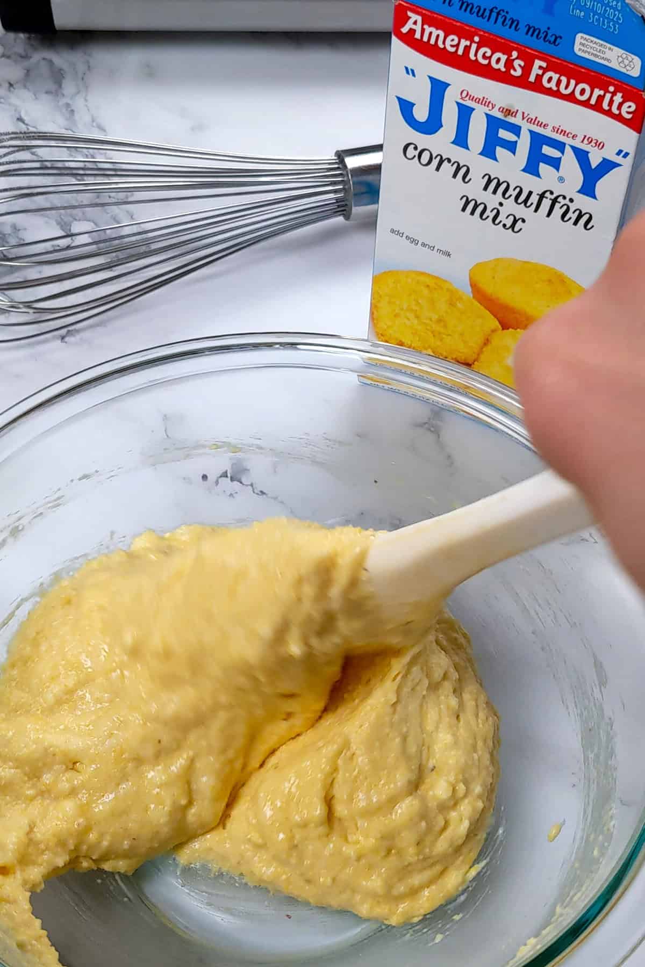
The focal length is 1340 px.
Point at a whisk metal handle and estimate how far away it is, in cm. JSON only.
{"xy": [360, 176], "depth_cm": 46.2}
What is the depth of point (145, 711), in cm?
35.4
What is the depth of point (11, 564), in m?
0.390
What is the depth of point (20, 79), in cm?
52.1
